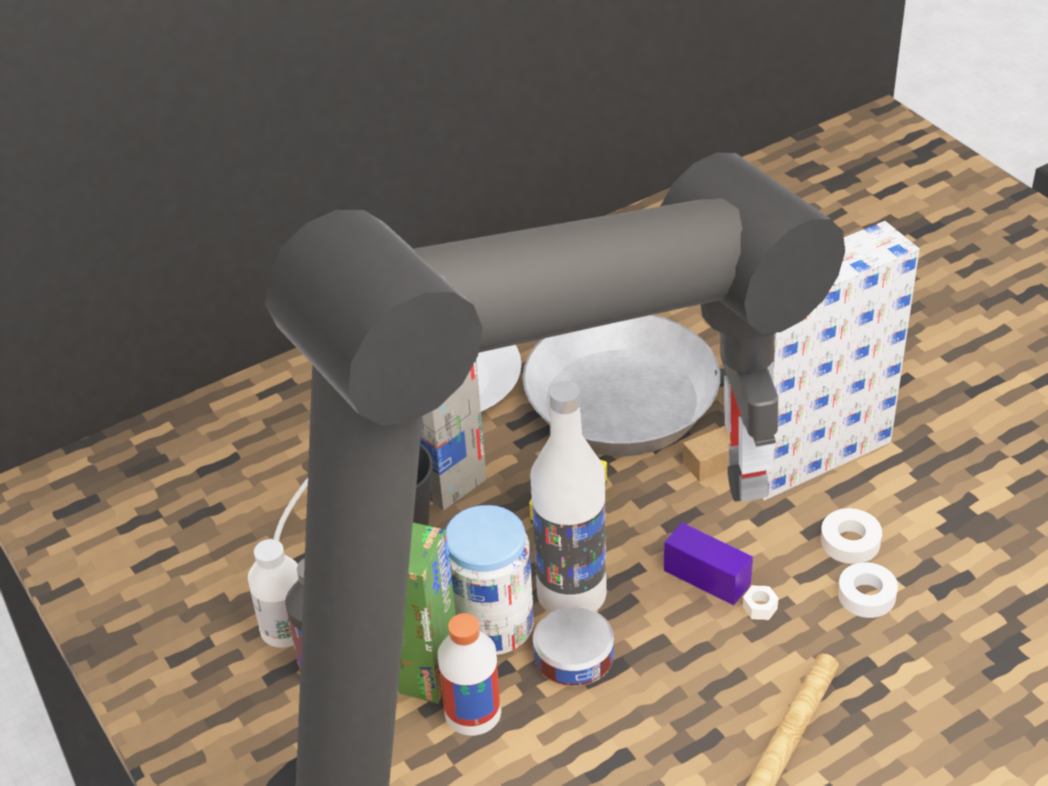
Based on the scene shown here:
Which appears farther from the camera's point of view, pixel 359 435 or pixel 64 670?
pixel 64 670

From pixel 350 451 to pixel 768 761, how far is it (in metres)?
0.66

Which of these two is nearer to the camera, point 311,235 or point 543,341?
point 311,235

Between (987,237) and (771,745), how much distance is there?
919mm

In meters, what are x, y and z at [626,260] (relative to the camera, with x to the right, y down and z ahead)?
(0.077, -0.099, 1.255)

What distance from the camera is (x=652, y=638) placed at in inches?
70.90

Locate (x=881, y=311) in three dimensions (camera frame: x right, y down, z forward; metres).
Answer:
(0.391, -0.089, 1.840)

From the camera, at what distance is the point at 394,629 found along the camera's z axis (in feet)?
4.33

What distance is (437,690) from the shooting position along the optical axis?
1.73 meters

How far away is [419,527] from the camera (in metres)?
1.66

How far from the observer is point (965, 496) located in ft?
6.35

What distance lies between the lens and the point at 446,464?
1.91 metres

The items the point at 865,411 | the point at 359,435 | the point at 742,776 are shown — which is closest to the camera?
the point at 359,435

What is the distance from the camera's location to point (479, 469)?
1.97 metres

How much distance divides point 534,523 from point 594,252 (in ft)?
1.88

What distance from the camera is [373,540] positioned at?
1.25 metres

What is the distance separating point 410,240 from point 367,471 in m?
1.01

